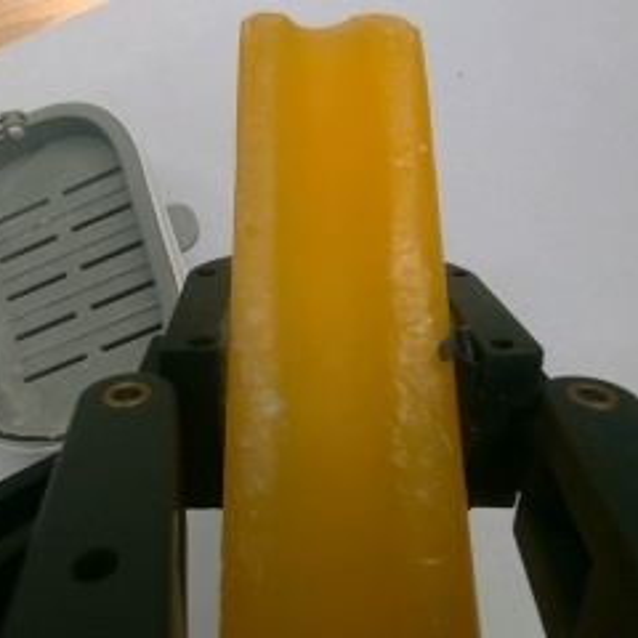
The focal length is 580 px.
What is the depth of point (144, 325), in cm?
20.3
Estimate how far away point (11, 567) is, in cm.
6.4
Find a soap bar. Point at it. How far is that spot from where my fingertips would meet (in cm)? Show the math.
Where the fingertips would meet: pixel (315, 294), depth ≈ 10.8 cm
Soap bar: pixel (346, 535), depth ≈ 7.3 cm
Forward = object depth − fingertip depth = 7.3 − 10.8 = -3.5 cm
Right of the fingertips ≈ 0.3 cm
Down from the fingertips ≈ 3.2 cm
Total distance = √(forward² + right² + down²) = √((-3.5)² + 0.3² + 3.2²) = 4.8 cm
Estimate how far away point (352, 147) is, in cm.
9.2
